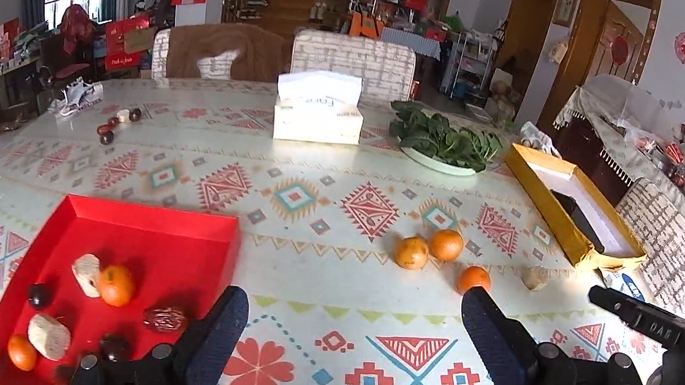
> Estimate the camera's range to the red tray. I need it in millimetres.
240 millimetres
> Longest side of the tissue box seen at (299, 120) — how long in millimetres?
135 millimetres
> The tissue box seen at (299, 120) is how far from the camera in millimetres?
424 millimetres
